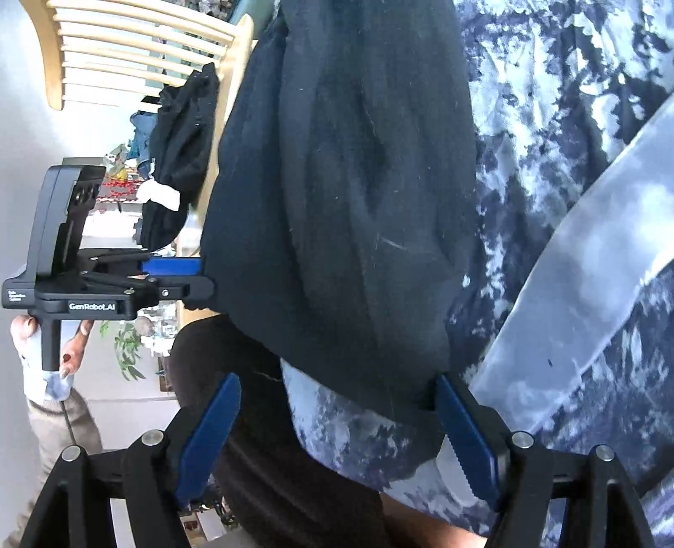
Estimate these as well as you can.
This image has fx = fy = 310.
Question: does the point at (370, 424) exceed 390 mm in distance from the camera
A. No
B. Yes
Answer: A.

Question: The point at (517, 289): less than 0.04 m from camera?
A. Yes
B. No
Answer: B.

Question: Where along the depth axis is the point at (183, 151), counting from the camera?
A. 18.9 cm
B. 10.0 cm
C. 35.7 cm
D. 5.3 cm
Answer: C.

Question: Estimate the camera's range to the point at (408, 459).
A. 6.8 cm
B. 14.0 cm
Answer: B.

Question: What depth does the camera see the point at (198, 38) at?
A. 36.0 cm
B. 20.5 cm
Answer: A.

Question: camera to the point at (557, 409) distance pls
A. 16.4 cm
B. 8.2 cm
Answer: B.

